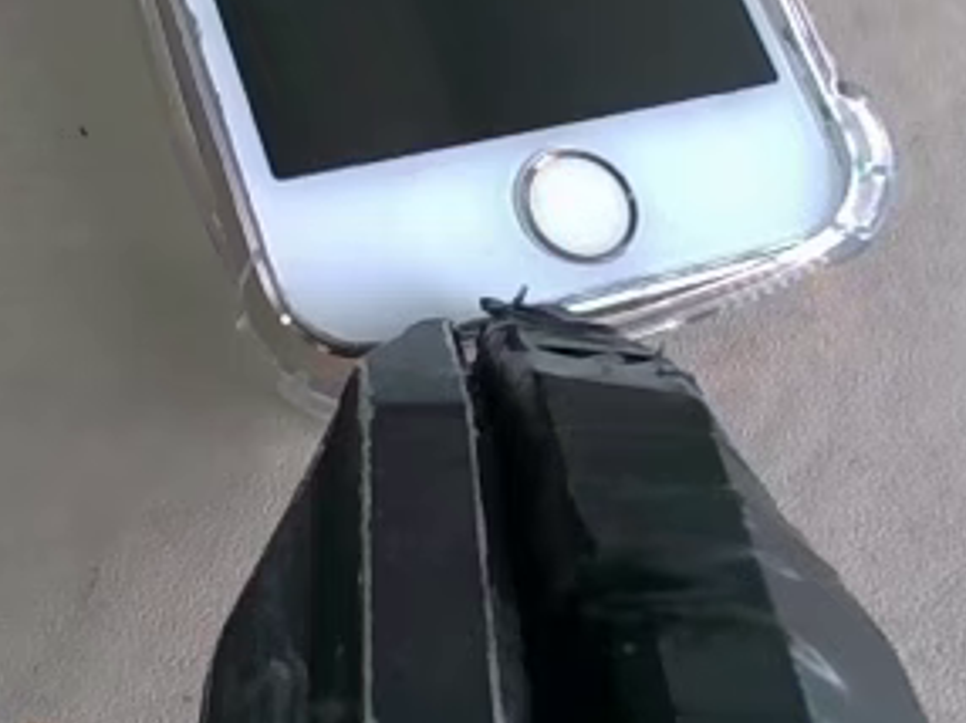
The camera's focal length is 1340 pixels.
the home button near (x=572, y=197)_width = 11 mm
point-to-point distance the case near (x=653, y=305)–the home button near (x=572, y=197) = 11 mm
